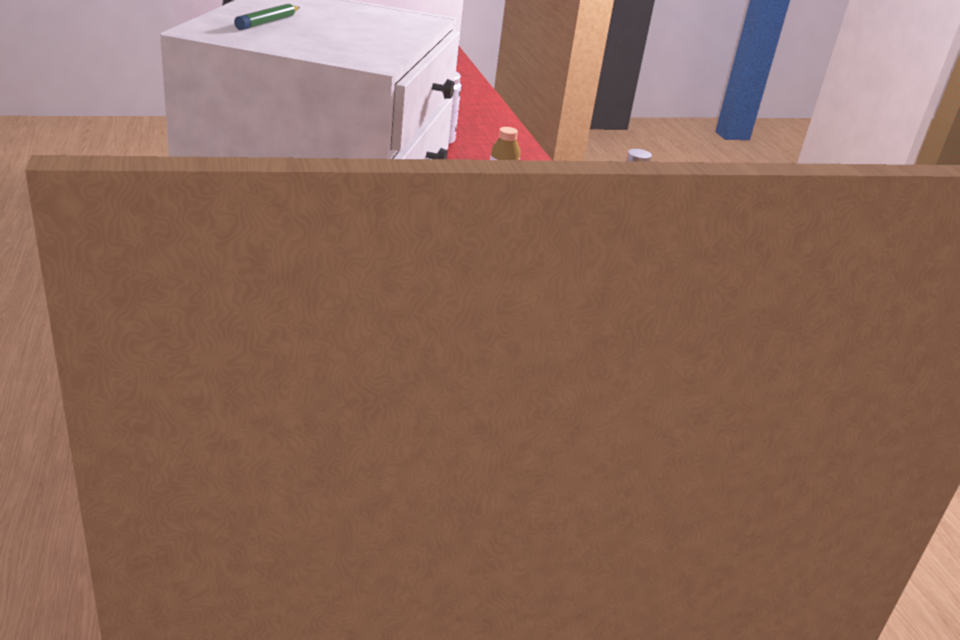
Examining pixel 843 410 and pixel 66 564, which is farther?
pixel 66 564

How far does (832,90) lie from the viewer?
383.4 cm

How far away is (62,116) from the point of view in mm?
3626

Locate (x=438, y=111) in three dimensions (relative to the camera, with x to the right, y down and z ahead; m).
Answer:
(-0.060, -0.303, 1.300)

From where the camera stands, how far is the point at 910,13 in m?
3.387

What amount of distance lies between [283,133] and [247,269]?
0.643 m

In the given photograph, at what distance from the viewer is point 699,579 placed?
78.0cm

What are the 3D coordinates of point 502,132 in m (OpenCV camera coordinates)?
(0.038, -0.314, 1.494)

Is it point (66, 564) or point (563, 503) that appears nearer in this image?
point (563, 503)

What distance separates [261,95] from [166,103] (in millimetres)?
131

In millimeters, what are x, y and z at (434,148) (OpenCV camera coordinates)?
(-67, -251, 1307)

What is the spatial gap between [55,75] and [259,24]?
2.829 meters

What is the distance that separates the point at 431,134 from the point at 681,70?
3.455 metres

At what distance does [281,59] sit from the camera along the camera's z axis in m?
1.063

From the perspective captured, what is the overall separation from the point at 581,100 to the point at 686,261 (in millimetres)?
1951

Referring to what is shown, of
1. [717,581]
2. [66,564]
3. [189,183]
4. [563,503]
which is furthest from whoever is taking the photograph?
[66,564]

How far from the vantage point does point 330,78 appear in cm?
106.2

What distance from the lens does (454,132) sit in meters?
1.720

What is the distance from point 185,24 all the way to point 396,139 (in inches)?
12.19

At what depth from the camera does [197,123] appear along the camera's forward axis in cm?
112.8

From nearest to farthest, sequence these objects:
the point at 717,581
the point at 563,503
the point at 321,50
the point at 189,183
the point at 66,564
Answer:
the point at 189,183 → the point at 563,503 → the point at 717,581 → the point at 321,50 → the point at 66,564

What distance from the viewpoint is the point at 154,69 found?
11.961ft
